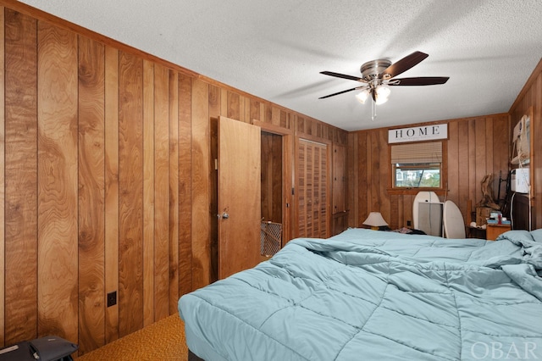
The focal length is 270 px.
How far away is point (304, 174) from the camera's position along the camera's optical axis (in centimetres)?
437

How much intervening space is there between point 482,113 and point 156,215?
4.87 m

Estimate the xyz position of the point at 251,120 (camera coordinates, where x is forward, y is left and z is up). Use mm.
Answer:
(3447, 253, 758)

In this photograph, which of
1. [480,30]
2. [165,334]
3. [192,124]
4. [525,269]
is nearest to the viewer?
[525,269]

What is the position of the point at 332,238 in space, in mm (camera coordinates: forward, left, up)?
(2719, -615, -581)

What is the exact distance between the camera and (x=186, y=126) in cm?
270

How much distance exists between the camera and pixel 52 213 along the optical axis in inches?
73.1

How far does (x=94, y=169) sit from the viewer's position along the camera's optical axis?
206cm

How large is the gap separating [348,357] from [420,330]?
15.0 inches

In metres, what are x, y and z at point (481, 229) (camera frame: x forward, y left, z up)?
(4.05, -3.14, -0.73)

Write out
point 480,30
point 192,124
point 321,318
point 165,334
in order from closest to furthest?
point 321,318
point 480,30
point 165,334
point 192,124

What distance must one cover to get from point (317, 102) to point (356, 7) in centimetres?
202

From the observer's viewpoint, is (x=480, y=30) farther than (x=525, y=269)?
Yes

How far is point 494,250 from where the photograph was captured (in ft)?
7.06

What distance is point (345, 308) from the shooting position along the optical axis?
4.42 ft

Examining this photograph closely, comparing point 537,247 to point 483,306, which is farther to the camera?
point 537,247

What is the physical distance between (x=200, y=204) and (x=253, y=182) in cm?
73

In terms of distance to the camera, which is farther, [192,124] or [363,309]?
[192,124]

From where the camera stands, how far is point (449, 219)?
4062 mm

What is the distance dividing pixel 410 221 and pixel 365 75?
11.6ft

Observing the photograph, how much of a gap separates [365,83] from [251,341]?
94.4 inches

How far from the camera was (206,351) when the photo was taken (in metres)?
1.42

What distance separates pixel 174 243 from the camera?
2.58 meters
